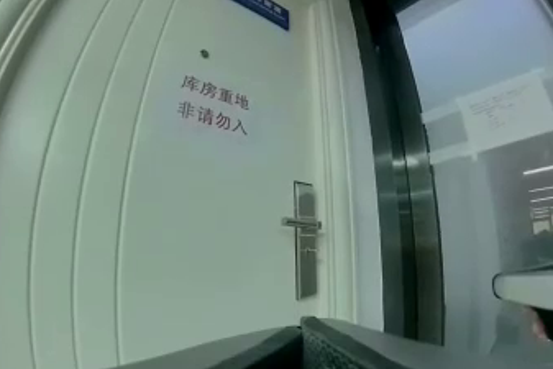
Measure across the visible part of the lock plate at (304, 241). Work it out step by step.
Real size ≈ 33.2 cm
Opposite edges: (294, 183), (314, 296)
Size in pixels = √((314 − 294)² + (296 − 183)²) = 115 px
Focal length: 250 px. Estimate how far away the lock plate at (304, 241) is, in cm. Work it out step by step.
Distance = focal length × real size ÷ size in pixels = 250 × 33.2 ÷ 115 = 72.2 cm
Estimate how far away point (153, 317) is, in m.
0.414
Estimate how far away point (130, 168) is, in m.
0.435
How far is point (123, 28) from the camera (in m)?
0.445
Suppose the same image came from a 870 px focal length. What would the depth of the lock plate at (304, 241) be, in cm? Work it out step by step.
Distance = focal length × real size ÷ size in pixels = 870 × 33.2 ÷ 115 = 251.2 cm
